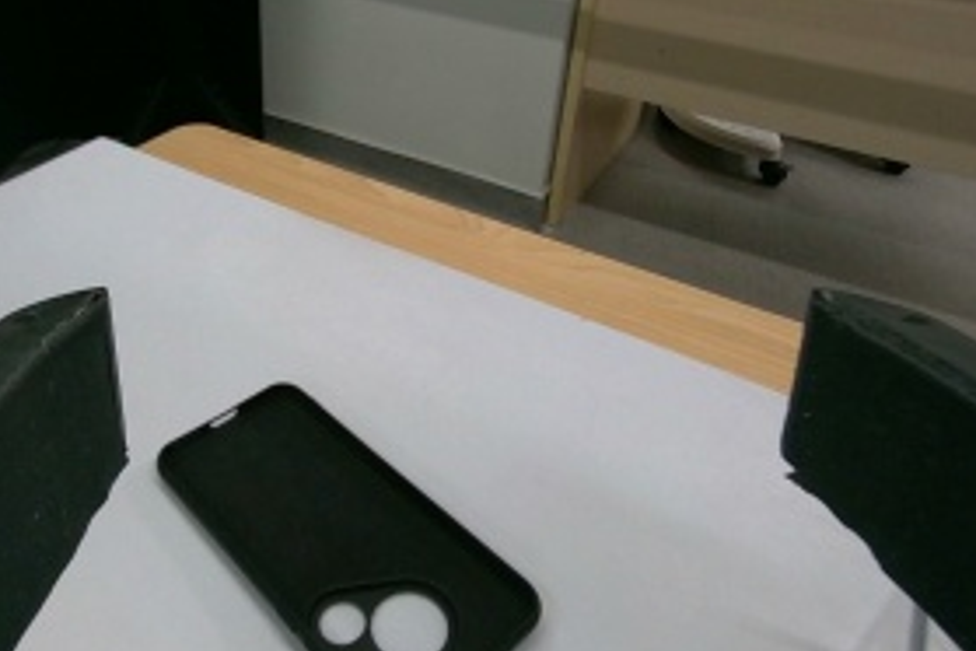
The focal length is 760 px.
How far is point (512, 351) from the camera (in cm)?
41.1
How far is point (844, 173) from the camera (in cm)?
189.7
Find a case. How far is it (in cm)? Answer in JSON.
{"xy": [344, 544], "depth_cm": 31.2}
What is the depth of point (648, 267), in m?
1.559
